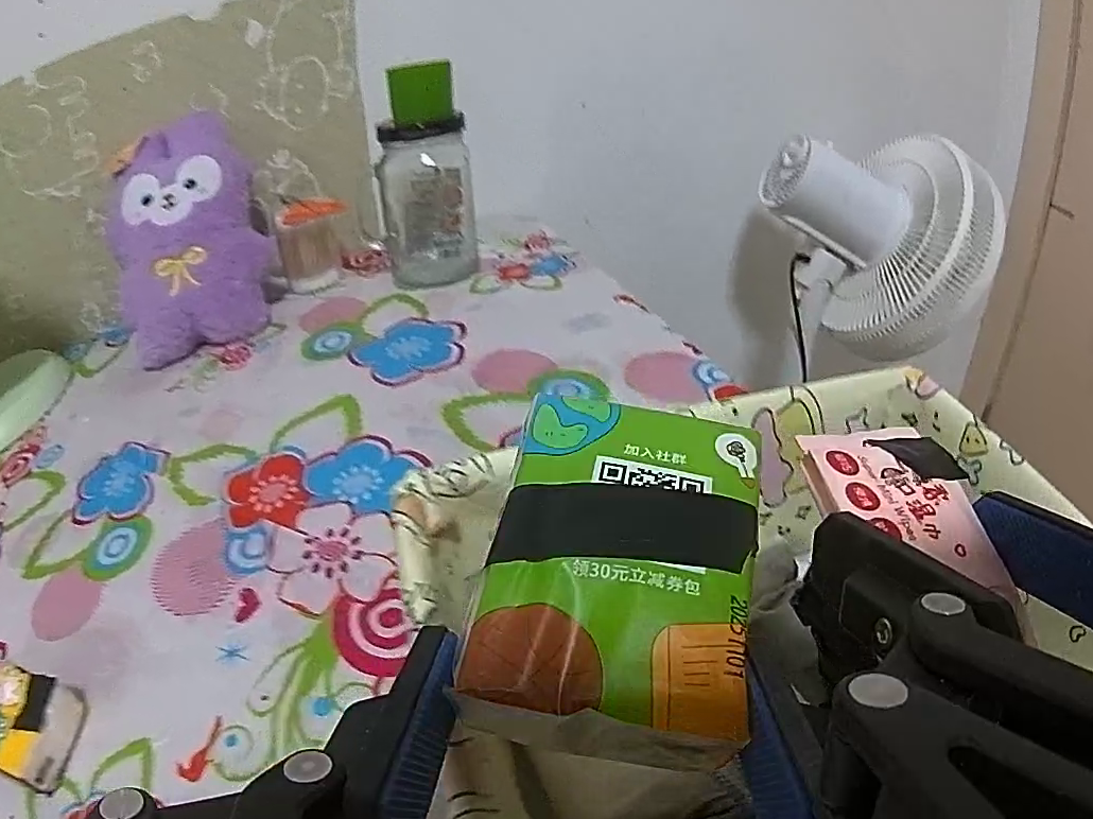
Cutting a strip off one side of this photo to lose the white fan but keep the green lid, which side should I cut, right or left?
Options: right | left
Answer: right
Turn the image a quarter turn anticlockwise: which of the white fan or the green tissue pack is then nearer the right-hand edge?
Options: the white fan | the green tissue pack
Answer: the green tissue pack
Is the arm more likely to bump nearby things while moving the purple plush toy than while moving the green tissue pack?
Options: yes | no
Answer: yes
Which side border of the image, right or left, has more space between it and the white fan?
Options: right | left
Answer: left
If you walked around to the far side and faced the camera, would the purple plush toy be on your right or left relative to the green tissue pack?
Options: right | left
Answer: right
In Hebrew reading order, which of the purple plush toy or the green lid would be read last?
Options: the green lid | the purple plush toy
Answer: the purple plush toy
